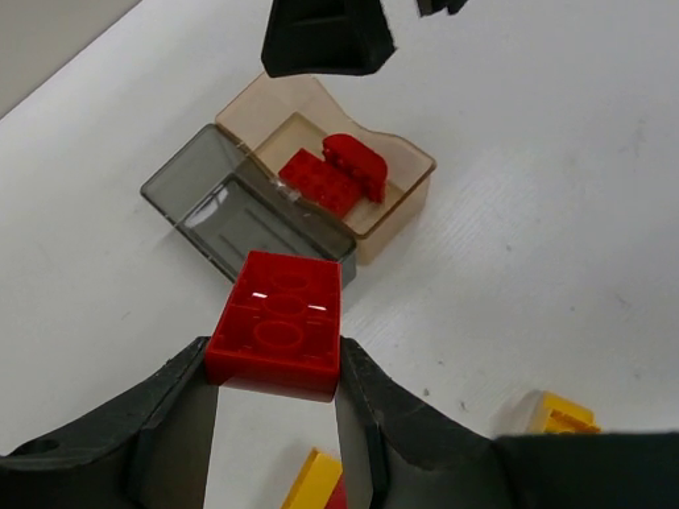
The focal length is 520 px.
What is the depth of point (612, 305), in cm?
37.3
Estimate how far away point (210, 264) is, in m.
0.439
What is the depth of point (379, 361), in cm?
38.9
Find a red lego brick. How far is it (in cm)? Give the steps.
Location: (280, 314)
Edges: (222, 315), (339, 332)
Apparent size = √((339 − 222)² + (332 − 315)²) = 118 px
Actual size ≈ 3.2 cm
Distance from the camera = focal length × actual size ÷ apparent size = 520 × 3.2 ÷ 118 = 14.1 cm
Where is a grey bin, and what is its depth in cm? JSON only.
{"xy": [214, 199], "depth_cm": 45.5}
